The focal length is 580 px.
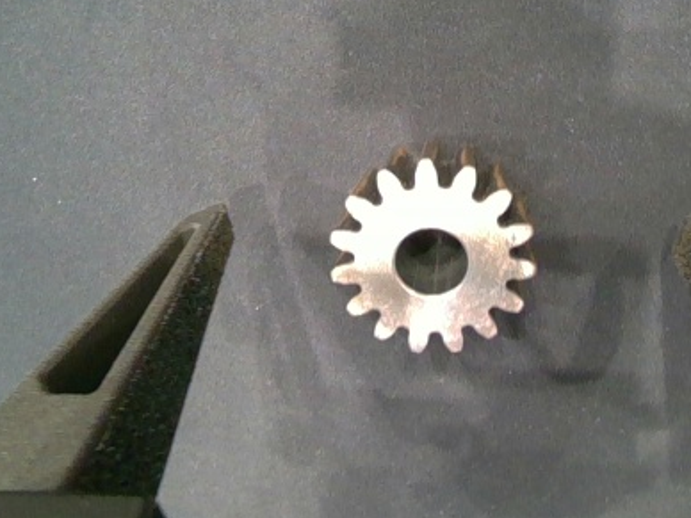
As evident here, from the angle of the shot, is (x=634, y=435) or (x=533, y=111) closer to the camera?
(x=533, y=111)

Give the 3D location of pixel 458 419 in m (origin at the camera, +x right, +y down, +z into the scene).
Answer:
(0.032, 0.045, 0.159)

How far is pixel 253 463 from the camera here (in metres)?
0.178

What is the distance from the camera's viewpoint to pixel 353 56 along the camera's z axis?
0.128m

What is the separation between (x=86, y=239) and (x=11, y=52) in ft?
0.156

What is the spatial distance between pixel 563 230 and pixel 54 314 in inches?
5.48

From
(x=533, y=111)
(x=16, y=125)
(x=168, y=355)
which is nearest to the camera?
(x=168, y=355)

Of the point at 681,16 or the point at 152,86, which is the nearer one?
the point at 681,16

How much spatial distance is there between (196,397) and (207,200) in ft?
0.198

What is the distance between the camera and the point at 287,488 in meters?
0.179

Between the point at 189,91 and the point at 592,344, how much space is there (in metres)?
0.117

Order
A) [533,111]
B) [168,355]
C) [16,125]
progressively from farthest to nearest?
[16,125], [533,111], [168,355]

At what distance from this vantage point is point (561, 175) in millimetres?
129

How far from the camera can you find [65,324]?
170mm

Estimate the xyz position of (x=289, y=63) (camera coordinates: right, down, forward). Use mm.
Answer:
(-12, -44, 131)

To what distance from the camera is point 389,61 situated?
12.7cm

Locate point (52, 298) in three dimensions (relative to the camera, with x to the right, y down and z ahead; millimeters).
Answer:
(-80, 11, 168)

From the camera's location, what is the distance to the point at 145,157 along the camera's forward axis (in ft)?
0.481

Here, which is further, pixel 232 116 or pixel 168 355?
pixel 232 116

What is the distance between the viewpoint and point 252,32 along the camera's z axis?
0.130 metres

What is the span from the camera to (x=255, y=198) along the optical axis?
0.477ft

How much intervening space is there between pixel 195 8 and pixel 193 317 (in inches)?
2.78

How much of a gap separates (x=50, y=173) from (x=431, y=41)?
0.101 meters
